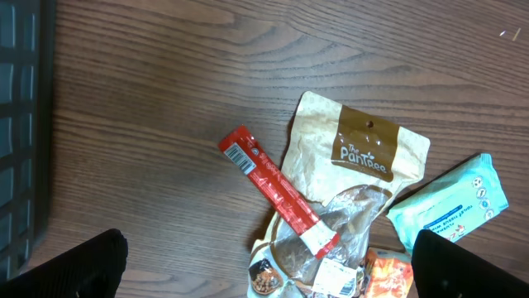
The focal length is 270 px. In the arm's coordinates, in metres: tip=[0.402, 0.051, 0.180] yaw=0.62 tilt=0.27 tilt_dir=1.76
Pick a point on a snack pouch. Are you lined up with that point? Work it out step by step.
Snack pouch: pixel (355, 157)
Where the gripper would land: (244, 146)
Gap right in the image ≈ 0.110 m
Gap up in the image ≈ -0.010 m
Image right, in the arm's axes = (cos(yaw), sin(yaw)) = (cos(0.62), sin(0.62)) = (0.814, 0.581)
Image up, in the arm's axes = (-sin(yaw), cos(yaw)) = (-0.581, 0.814)
Move = gap right * image right + gap up * image up = 0.110 * (0.814, 0.581) + (-0.010) * (-0.581, 0.814) = (0.095, 0.056) m
Goal = tip + move = (0.402, 0.051) + (0.095, 0.056) = (0.497, 0.107) m
Length of the move = sqrt(0.095^2 + 0.056^2) = 0.110 m
Lined up (within 0.02 m)? 0.110 >= 0.02, so no
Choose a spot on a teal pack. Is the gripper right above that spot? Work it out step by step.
Teal pack: pixel (461, 199)
Where the gripper would land: (244, 146)
Gap right in the image ≈ 0.238 m
Gap up in the image ≈ -0.061 m
Image right, in the arm's axes = (cos(yaw), sin(yaw)) = (cos(0.62), sin(0.62)) = (0.814, 0.581)
Image up, in the arm's axes = (-sin(yaw), cos(yaw)) = (-0.581, 0.814)
Move = gap right * image right + gap up * image up = 0.238 * (0.814, 0.581) + (-0.061) * (-0.581, 0.814) = (0.229, 0.089) m
Goal = tip + move = (0.402, 0.051) + (0.229, 0.089) = (0.631, 0.140) m
Length of the move = sqrt(0.229^2 + 0.089^2) = 0.246 m
Lined up (within 0.02 m)? 0.246 >= 0.02, so no
